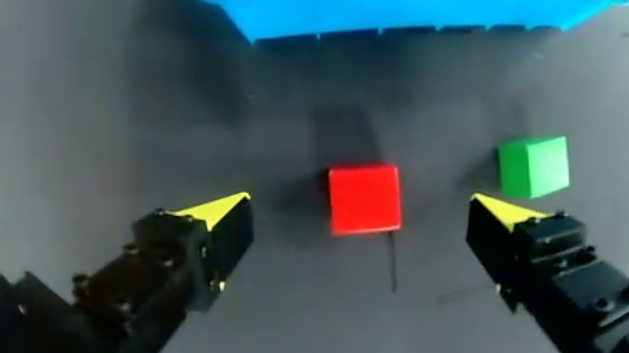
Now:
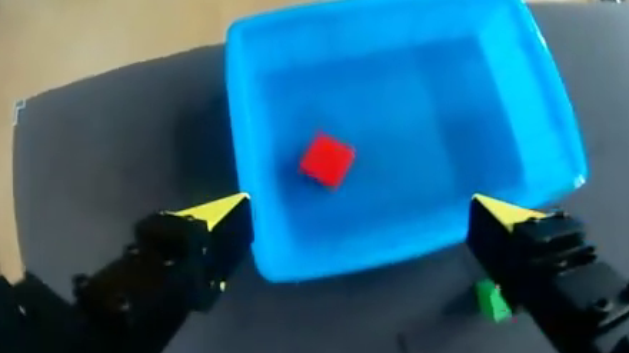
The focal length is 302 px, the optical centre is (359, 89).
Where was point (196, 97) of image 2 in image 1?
out of view
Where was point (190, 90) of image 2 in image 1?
out of view
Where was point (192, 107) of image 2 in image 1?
out of view
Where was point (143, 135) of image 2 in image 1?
out of view
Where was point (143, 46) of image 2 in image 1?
out of view
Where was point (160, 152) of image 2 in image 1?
out of view
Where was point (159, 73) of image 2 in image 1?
out of view
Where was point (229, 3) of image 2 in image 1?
out of view
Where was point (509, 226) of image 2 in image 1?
on the gripper
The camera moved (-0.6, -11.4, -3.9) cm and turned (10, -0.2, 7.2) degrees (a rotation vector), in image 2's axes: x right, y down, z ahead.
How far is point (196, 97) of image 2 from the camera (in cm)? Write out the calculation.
Match in image 1: out of view, so can't triangulate
Depth ≈ 24.6 cm
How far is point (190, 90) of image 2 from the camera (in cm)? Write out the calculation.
Match in image 1: out of view, so can't triangulate
Depth ≈ 24.8 cm
